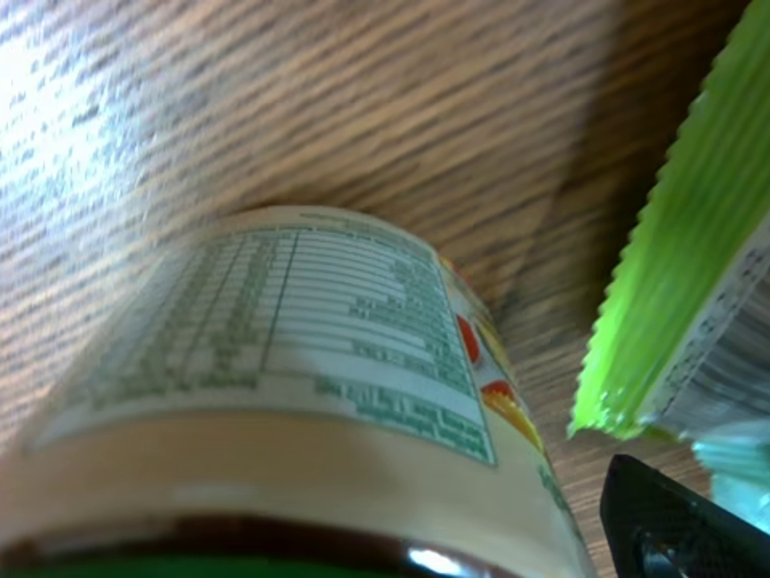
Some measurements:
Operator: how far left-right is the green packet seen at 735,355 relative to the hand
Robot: Probably 0.052m to the right.
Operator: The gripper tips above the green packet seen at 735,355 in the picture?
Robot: No.
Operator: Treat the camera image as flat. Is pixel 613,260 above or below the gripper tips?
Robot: In the camera image, pixel 613,260 is above the gripper tips.
